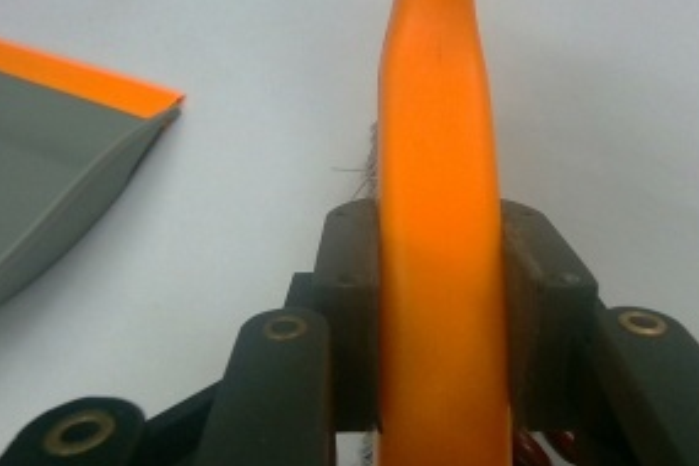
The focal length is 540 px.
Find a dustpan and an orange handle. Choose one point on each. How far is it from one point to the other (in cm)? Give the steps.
Dustpan: at (15, 131), depth ≈ 21.0 cm
Orange handle: at (445, 440), depth ≈ 8.2 cm
Offset across the image ≈ 17.5 cm
Depth offset = 21.0 - 8.2 = 12.8 cm
Distance = √(offset across the image² + depth offset²) = √(17.5² + 12.8²) = 21.7 cm
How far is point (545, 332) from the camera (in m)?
0.076
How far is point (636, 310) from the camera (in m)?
0.076
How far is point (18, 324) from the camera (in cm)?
18.7
